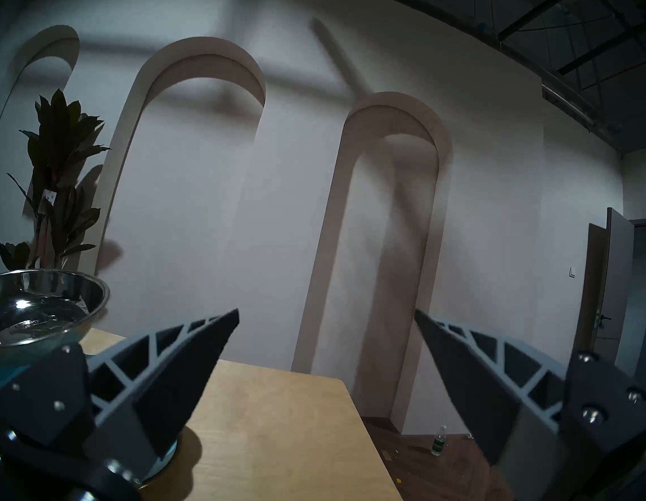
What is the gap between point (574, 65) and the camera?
2414 millimetres

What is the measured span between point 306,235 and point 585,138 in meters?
3.25

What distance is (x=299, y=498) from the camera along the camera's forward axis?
0.815 feet

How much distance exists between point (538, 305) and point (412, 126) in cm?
185.1

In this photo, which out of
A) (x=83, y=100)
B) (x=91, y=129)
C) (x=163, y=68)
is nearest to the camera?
(x=91, y=129)

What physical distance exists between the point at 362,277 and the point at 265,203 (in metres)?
0.80

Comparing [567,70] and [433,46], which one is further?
[567,70]

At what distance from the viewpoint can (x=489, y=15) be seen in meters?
2.69

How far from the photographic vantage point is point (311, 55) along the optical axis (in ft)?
5.25

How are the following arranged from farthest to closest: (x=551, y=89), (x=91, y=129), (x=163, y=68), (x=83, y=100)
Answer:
(x=551, y=89)
(x=163, y=68)
(x=83, y=100)
(x=91, y=129)

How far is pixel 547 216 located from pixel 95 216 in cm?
331.8

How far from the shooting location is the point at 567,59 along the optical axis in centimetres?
261.5

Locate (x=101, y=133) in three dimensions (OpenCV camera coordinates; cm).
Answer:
(-126.6, -65.9, 134.9)

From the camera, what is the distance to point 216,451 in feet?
0.96

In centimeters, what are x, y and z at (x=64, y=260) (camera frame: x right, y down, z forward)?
(-145.0, 6.4, 132.4)

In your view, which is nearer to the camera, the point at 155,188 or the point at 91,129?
the point at 91,129

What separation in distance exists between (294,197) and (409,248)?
0.90 m

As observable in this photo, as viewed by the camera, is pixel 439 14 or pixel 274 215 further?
pixel 439 14

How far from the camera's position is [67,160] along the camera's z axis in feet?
3.94

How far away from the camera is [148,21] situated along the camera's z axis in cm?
139.1

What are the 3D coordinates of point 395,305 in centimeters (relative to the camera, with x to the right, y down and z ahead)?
(49.8, 38.6, 187.4)

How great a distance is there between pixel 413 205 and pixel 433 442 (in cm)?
156.8

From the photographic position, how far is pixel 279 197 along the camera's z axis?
154.7 centimetres
